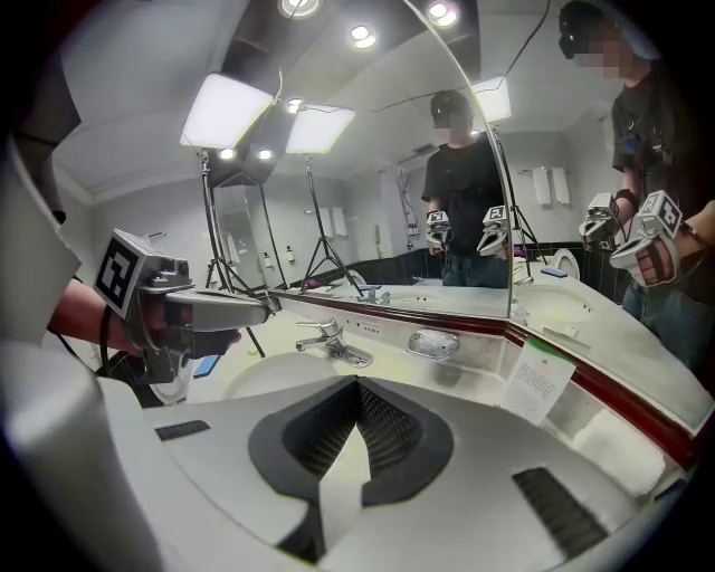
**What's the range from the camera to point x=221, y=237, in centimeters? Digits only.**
127.7

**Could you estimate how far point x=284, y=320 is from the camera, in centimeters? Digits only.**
93.8

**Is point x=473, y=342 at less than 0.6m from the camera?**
yep

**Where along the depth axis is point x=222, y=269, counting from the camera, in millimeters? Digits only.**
644

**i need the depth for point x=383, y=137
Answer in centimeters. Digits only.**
148.2

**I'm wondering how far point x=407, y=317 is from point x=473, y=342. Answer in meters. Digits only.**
0.165

